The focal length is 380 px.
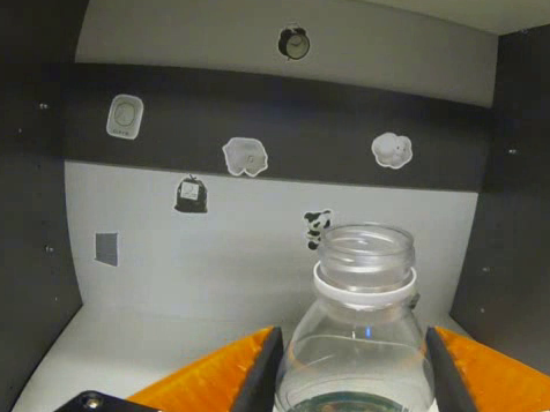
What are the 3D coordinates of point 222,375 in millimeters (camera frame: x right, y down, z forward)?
(-21, 66, 115)

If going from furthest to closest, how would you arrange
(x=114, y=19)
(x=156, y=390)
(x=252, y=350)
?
1. (x=114, y=19)
2. (x=252, y=350)
3. (x=156, y=390)

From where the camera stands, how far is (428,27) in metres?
0.33

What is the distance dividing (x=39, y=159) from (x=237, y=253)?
22.5 cm

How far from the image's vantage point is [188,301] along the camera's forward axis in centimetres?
39.0

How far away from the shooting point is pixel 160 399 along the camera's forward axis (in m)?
0.10

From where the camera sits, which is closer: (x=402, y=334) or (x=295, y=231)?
(x=402, y=334)

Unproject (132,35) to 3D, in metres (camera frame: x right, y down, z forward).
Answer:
(-0.156, -0.188, 0.321)

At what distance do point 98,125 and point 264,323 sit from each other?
29.7 cm

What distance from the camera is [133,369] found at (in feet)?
1.00

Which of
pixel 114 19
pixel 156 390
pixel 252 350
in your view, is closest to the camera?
pixel 156 390

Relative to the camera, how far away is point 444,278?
39.9 centimetres

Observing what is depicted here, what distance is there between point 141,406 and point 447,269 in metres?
0.40

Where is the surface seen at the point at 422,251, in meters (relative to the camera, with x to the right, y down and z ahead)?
(0.162, 0.060, 0.387)

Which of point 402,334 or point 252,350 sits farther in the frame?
point 252,350

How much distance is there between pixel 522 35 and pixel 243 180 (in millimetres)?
356

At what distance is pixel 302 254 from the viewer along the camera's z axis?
1.248 feet

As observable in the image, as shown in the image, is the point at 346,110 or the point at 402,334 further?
the point at 346,110

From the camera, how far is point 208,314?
1.294 feet

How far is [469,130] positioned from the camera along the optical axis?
14.23 inches

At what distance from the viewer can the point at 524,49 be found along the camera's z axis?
0.975 ft

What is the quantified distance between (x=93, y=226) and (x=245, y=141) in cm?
19.9

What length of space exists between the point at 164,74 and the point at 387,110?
0.23 metres
